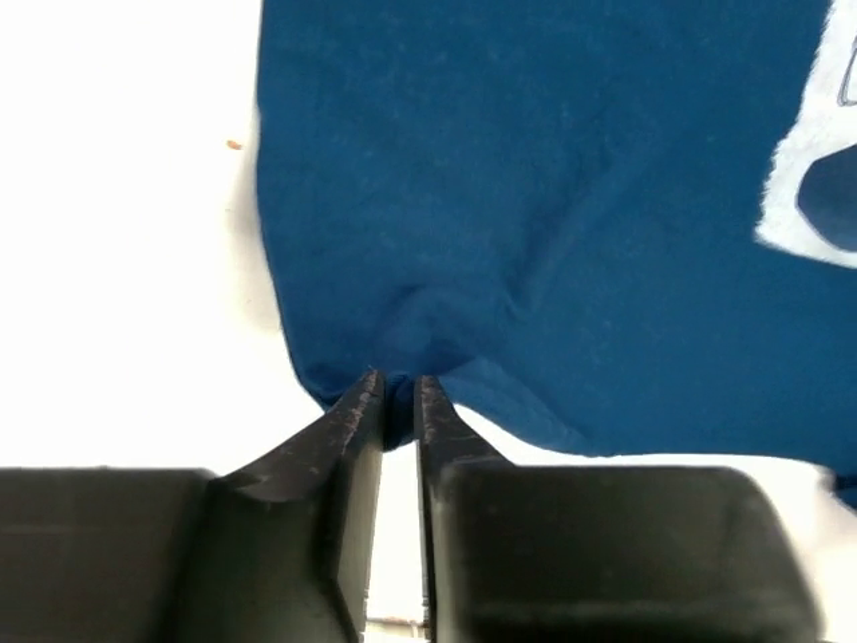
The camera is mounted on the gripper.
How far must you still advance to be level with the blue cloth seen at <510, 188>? Around 5.0in forward.
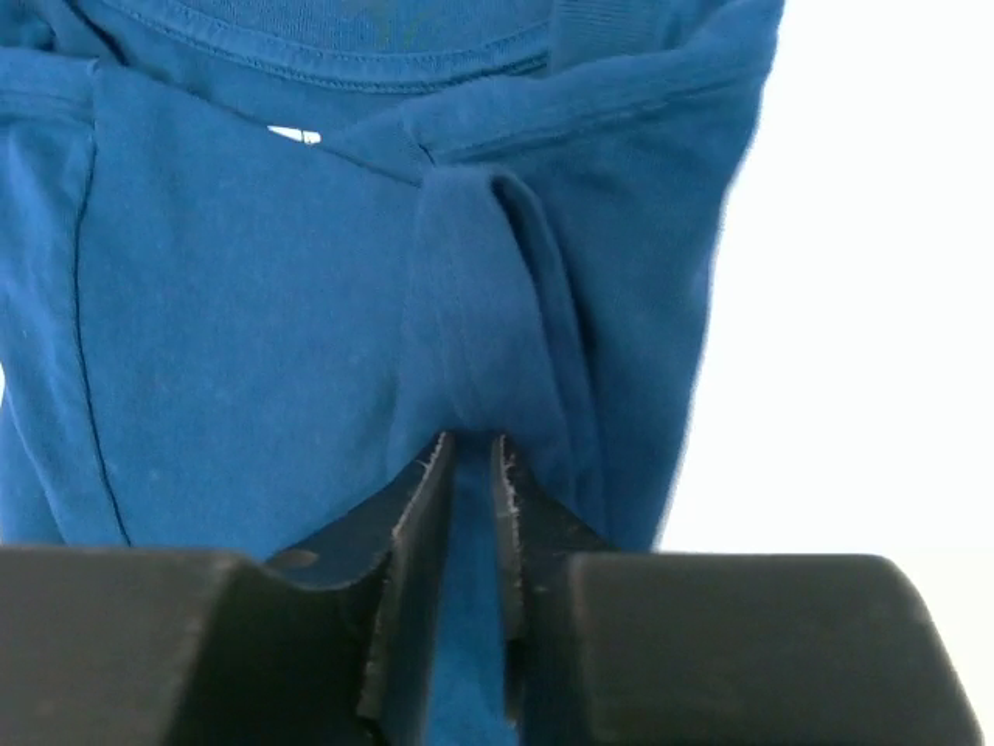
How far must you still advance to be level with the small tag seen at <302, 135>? Around 2.7in forward.
